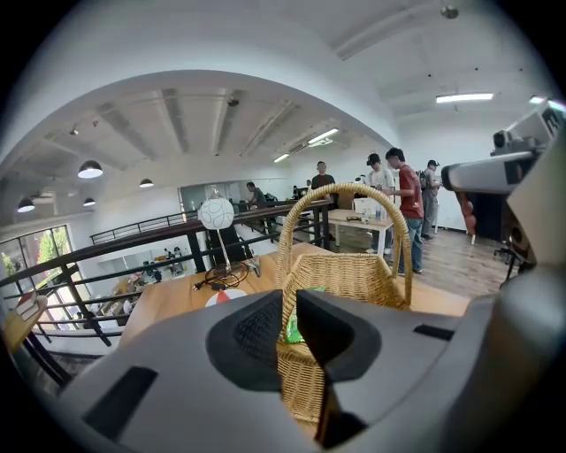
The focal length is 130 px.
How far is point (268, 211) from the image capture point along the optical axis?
1.075 meters

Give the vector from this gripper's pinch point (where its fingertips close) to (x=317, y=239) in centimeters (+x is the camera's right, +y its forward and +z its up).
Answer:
(35.7, 139.1, -10.5)

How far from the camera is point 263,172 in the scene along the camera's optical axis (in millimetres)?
6469

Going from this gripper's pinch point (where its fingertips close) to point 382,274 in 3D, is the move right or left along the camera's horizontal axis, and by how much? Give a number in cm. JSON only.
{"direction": "right", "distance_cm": 14.2}

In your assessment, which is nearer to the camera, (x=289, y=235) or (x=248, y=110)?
(x=289, y=235)

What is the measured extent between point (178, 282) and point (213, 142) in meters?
5.508

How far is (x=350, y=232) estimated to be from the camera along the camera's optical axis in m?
3.384

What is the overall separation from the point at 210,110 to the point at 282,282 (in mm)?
4555

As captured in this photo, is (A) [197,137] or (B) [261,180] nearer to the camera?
(A) [197,137]

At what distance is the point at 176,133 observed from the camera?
118.90 inches

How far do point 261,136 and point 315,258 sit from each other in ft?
17.287

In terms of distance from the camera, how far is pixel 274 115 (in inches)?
125.06

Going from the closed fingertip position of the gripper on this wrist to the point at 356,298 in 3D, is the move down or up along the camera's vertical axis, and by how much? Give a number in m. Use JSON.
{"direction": "down", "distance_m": 0.058}

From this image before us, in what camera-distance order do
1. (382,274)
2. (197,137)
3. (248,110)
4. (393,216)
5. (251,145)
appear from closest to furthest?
(393,216), (382,274), (248,110), (197,137), (251,145)

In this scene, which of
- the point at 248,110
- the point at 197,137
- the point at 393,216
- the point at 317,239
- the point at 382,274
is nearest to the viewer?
the point at 393,216

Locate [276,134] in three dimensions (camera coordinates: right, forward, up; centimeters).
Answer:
(-35.3, 431.1, 334.1)

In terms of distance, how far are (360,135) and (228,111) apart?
4351 millimetres

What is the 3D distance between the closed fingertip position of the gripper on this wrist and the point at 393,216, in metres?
0.116

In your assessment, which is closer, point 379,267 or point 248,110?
point 379,267

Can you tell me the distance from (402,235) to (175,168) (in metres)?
7.192

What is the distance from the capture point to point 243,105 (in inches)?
107.00

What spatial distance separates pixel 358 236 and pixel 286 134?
4320mm

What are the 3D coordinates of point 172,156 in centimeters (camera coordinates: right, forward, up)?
(-498.3, 444.6, 306.2)

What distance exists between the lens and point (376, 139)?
2.144m

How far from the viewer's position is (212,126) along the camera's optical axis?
3.430 m

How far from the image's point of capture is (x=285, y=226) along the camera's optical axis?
0.149 metres

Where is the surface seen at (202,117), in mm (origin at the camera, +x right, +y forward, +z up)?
(-2410, 2867, 3149)
